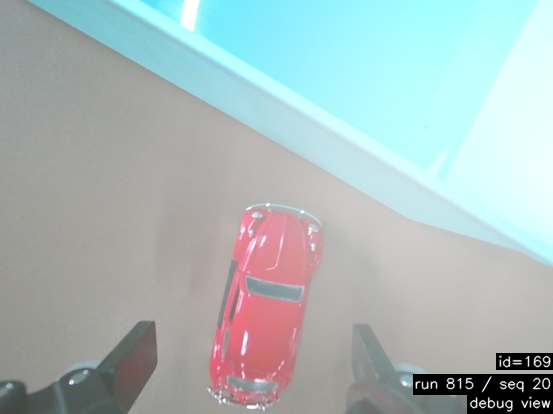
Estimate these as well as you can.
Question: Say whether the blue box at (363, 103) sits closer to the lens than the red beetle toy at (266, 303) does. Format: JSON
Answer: {"value": false}

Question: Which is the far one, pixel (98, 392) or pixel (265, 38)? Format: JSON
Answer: {"value": "pixel (265, 38)"}

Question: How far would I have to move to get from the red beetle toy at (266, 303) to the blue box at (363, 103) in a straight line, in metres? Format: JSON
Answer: {"value_m": 0.122}

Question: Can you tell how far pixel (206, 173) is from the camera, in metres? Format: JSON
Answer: {"value_m": 0.183}

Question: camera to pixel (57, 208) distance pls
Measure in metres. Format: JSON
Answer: {"value_m": 0.176}

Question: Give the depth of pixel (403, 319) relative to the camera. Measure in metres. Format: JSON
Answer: {"value_m": 0.198}

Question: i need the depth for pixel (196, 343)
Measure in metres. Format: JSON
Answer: {"value_m": 0.186}

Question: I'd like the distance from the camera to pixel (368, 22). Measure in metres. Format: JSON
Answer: {"value_m": 0.187}

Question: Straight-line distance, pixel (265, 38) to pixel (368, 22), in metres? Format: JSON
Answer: {"value_m": 0.059}

